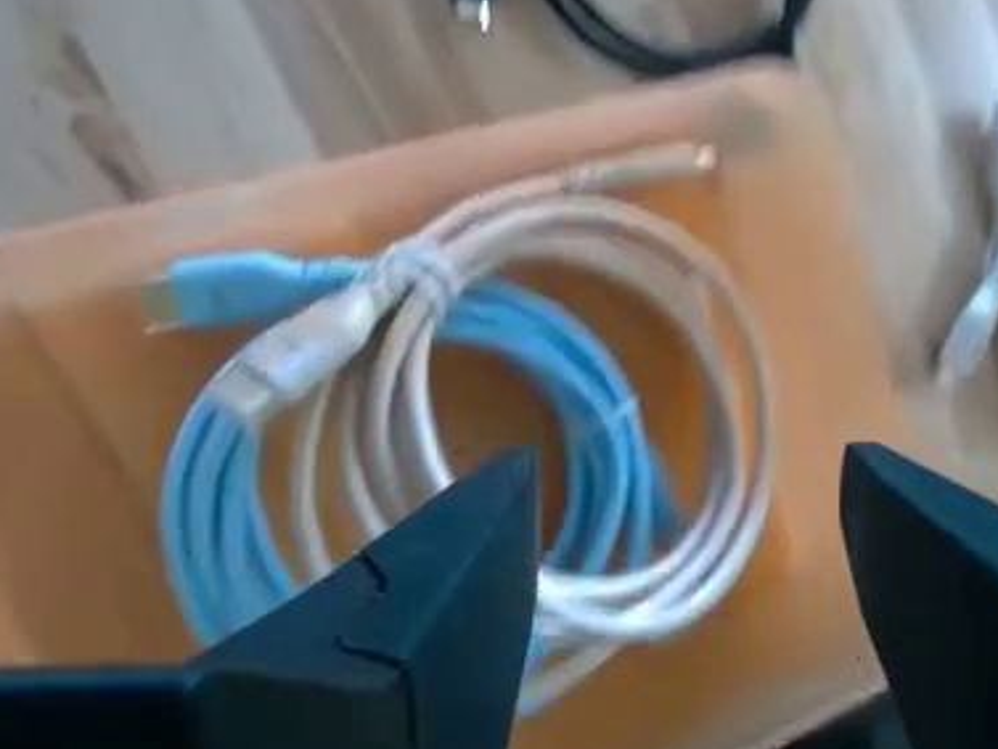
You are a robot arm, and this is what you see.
Q: How far ahead along the tool axis is the orange tray located at (51, 305) from the TCP, in centimetres?
A: 12.7
Q: am i left of the orange tray located at (51, 305)
Yes or no?
A: no
